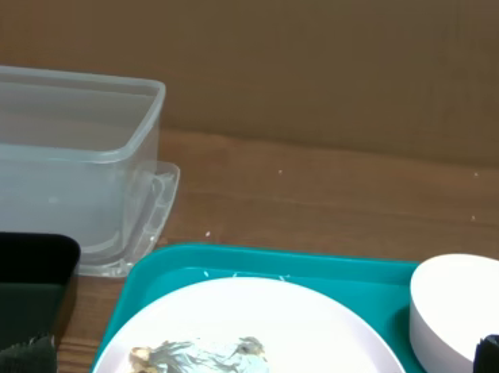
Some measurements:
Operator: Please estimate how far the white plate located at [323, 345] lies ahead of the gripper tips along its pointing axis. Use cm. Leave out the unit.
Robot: 15.7
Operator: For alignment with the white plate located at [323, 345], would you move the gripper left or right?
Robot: right
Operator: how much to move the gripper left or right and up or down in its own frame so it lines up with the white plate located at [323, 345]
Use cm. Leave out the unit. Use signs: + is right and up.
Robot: [4.0, -15.4]
